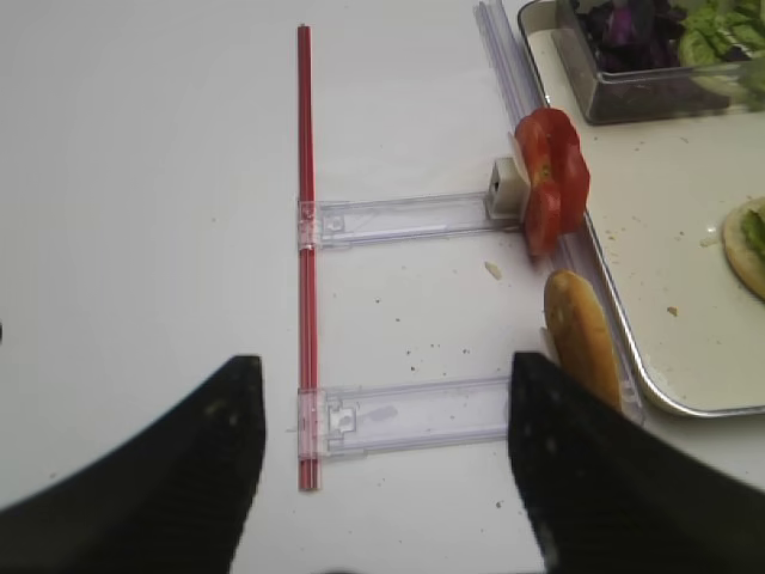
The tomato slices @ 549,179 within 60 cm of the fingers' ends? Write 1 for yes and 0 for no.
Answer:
1
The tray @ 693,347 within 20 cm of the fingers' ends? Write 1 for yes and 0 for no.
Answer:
0
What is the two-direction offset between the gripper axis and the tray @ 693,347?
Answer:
right 18.4 cm and down 10.5 cm
